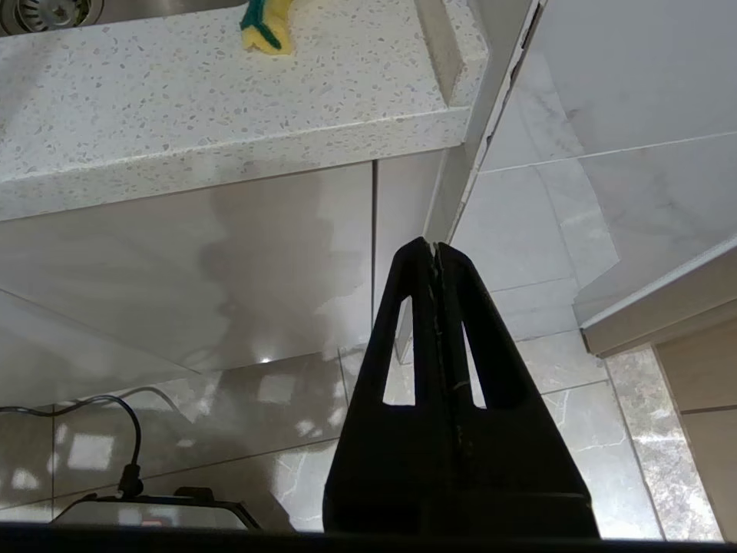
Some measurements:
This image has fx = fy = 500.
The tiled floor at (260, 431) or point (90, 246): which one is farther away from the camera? tiled floor at (260, 431)
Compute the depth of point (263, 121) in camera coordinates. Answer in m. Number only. 0.291
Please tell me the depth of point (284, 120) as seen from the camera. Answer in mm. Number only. 292
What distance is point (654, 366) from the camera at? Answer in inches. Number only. 43.2
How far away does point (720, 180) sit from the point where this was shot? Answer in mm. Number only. 463
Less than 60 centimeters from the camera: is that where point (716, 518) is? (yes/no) no
